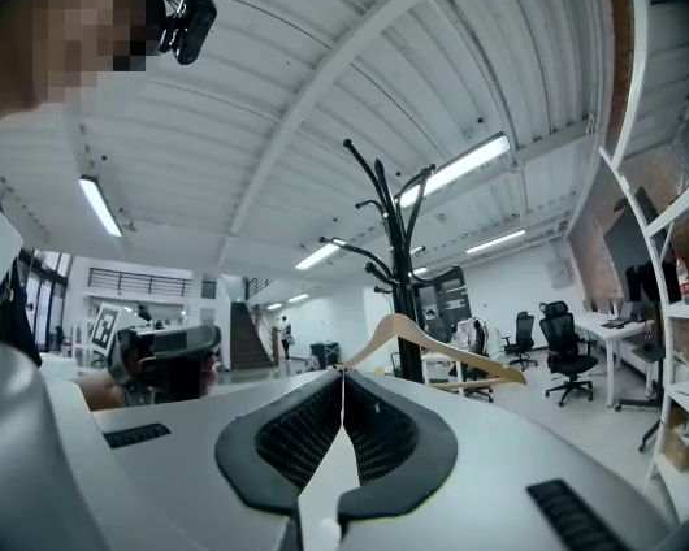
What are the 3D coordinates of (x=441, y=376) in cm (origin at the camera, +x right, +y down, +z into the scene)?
(172.7, 178.6, 306.8)

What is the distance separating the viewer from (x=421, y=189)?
335 millimetres

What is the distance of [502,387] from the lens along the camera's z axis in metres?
2.407

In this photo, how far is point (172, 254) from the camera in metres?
3.258

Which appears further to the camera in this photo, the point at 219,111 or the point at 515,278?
the point at 515,278

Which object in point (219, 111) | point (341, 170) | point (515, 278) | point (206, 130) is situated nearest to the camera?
point (219, 111)

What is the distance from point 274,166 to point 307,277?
120.16 inches

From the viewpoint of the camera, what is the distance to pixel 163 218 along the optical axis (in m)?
2.235

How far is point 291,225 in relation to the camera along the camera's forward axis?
2965 mm

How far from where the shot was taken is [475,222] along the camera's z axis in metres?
3.351

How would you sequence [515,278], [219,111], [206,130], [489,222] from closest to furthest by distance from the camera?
[219,111]
[206,130]
[489,222]
[515,278]

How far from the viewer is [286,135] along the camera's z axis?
4.246ft

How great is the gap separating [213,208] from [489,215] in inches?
177.77

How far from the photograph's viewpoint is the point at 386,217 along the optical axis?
1.632 ft

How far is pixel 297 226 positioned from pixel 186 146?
1.886 m

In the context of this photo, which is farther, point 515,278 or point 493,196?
point 515,278

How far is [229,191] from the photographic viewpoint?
2062mm

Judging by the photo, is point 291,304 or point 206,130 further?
point 291,304

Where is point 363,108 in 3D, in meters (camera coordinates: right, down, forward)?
(0.162, -1.373, 1.326)

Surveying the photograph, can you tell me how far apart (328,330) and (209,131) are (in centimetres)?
474.4

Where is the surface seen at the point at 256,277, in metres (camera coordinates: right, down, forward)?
(-1.976, 0.043, 4.185)

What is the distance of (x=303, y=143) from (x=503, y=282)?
211.18 inches

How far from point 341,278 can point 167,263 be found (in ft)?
13.392
